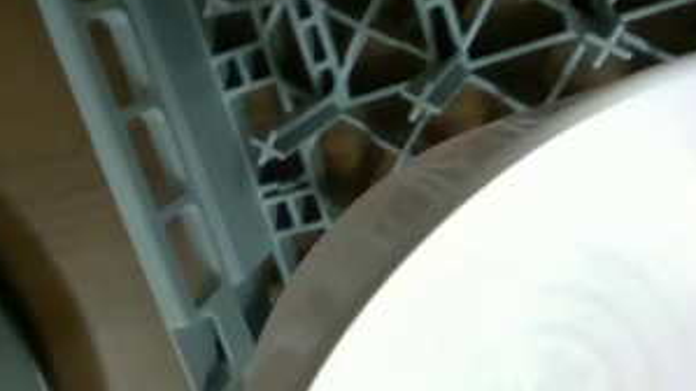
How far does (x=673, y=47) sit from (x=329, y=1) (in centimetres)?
12.7

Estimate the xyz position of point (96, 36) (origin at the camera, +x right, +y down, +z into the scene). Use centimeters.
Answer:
(-9.5, -6.0, 27.4)

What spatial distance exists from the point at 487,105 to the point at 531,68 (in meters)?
0.021

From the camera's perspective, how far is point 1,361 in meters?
0.426

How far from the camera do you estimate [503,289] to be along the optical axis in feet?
0.429

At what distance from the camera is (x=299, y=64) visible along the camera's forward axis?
0.323 m

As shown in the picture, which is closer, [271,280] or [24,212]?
[271,280]

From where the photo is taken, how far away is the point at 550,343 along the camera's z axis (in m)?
0.137

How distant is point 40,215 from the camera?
0.394m

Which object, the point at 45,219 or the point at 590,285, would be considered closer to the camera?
the point at 590,285

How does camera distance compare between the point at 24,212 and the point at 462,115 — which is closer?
the point at 462,115

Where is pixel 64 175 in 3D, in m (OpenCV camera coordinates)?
(-0.150, -0.010, 0.383)

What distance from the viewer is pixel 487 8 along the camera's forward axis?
0.952 ft

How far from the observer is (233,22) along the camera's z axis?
324mm

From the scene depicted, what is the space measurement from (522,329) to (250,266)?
0.655 feet

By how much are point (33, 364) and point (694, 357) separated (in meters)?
0.373

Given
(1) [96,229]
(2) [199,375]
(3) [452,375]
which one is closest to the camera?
(3) [452,375]

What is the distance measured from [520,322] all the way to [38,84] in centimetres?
31.3

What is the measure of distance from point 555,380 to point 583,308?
14mm

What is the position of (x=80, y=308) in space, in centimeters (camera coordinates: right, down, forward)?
(-14.9, 6.3, 40.5)

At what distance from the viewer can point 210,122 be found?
0.315m

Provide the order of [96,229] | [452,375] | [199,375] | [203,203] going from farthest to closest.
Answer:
[96,229], [203,203], [199,375], [452,375]

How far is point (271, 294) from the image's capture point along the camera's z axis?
346 millimetres
